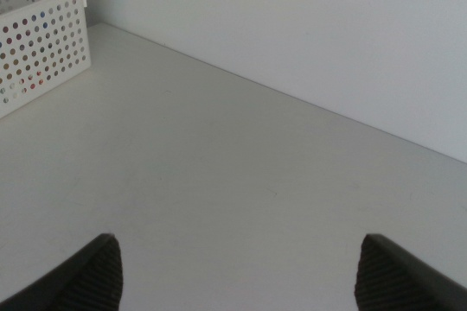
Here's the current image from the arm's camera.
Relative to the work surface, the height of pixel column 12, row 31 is 4.9 in.
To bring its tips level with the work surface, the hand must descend 10.1 in.
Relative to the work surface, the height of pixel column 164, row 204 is 0.0 in.
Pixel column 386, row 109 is 1.4 in above the work surface.
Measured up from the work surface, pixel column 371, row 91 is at 2.2 in.
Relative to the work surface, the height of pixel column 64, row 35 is 3.3 in.
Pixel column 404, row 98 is 2.4 in above the work surface.
